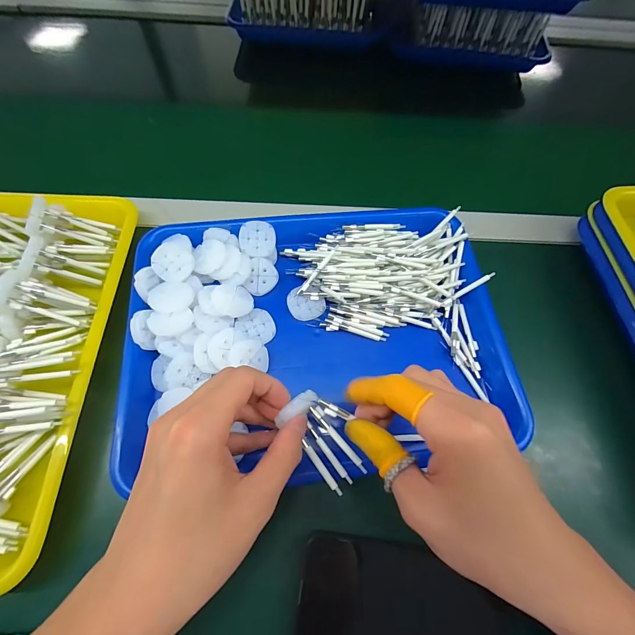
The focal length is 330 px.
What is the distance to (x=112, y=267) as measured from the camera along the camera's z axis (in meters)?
0.302

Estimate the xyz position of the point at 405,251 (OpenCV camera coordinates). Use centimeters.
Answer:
(8.8, -6.6, 32.8)

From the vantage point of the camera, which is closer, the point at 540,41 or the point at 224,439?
the point at 224,439

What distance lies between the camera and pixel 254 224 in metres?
0.319

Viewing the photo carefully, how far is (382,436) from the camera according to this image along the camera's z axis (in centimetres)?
20.2

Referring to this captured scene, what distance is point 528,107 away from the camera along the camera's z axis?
4.997 feet

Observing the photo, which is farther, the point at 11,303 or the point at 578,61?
the point at 578,61

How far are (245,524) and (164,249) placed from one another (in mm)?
235

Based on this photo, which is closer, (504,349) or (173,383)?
(173,383)

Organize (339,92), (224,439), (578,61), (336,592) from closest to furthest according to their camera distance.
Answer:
(224,439) < (336,592) < (339,92) < (578,61)

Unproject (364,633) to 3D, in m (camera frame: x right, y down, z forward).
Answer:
(0.052, 0.353, 0.364)

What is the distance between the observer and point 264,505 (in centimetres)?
18.6

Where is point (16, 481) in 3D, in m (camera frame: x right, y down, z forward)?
(-0.221, 0.121, 0.239)

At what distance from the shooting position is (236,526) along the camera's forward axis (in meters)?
0.175

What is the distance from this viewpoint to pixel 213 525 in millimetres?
167

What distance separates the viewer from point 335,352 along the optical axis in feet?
0.998

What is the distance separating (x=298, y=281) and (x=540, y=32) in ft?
1.692

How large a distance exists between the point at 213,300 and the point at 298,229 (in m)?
0.114

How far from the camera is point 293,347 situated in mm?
300

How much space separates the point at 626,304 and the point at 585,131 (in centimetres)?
157.5

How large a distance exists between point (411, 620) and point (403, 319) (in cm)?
33.4

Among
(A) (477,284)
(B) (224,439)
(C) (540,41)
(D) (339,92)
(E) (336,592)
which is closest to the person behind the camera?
(B) (224,439)

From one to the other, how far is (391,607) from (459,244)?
40.8 cm
